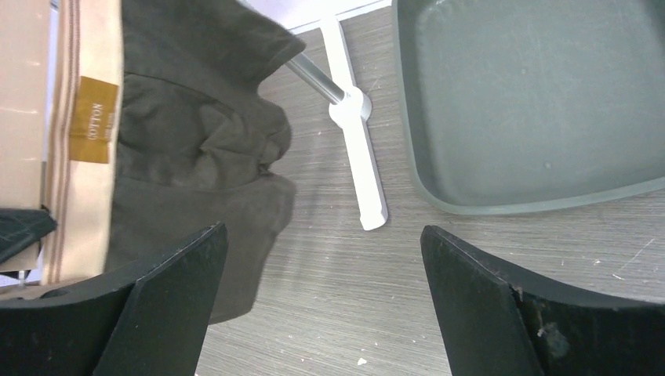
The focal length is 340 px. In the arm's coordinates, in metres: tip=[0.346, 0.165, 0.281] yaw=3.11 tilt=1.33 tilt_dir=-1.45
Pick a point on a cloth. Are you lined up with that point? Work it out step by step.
Cloth: at (204, 137)
Spot straight below the gripper: (456, 294)
Gap right in the image ~ -0.156 m
Gap up in the image ~ 0.126 m
Image right, in the arm's axes = (cos(yaw), sin(yaw)) = (cos(3.11), sin(3.11)) = (-1.000, 0.032)
Image up, in the arm's axes = (-sin(yaw), cos(yaw)) = (-0.032, -1.000)
Move = gap right * image right + gap up * image up = -0.156 * (-1.000, 0.032) + 0.126 * (-0.032, -1.000) = (0.152, -0.131) m
Goal = tip + move = (0.346, 0.165) + (0.152, -0.131) = (0.498, 0.034) m
Length of the move = sqrt(0.152**2 + (-0.131)**2) = 0.201 m
Lined up (within 0.02 m)? 0.201 >= 0.02, so no
